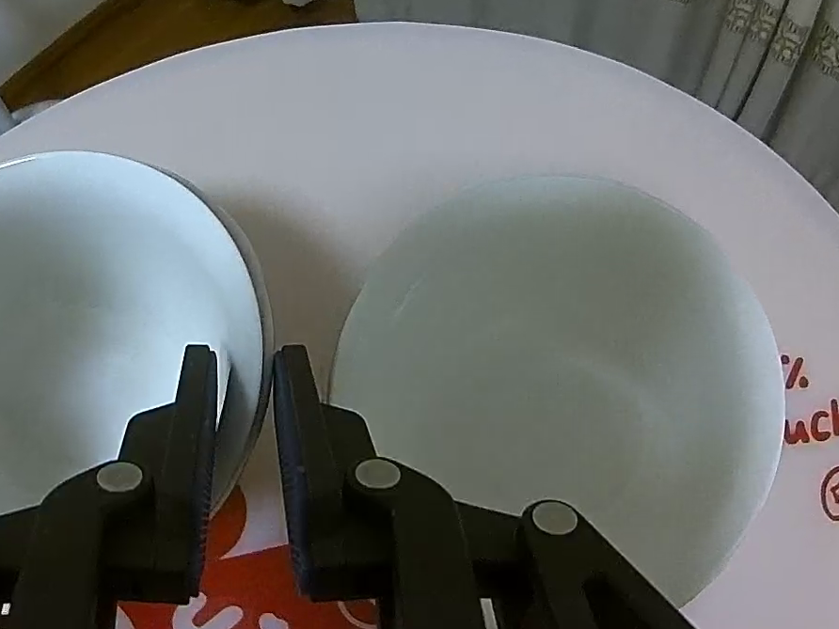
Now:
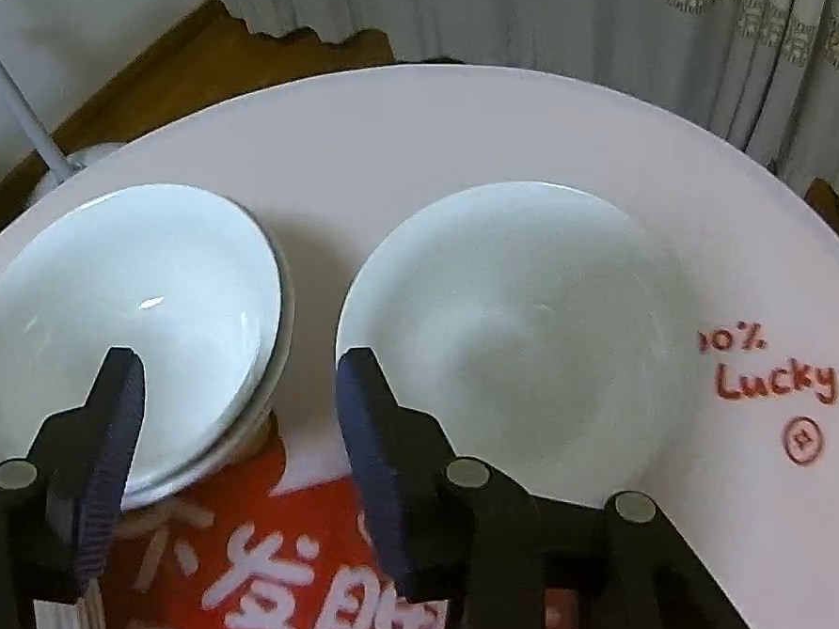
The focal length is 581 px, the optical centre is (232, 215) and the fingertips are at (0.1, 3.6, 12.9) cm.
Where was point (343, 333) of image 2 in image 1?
[346, 347]
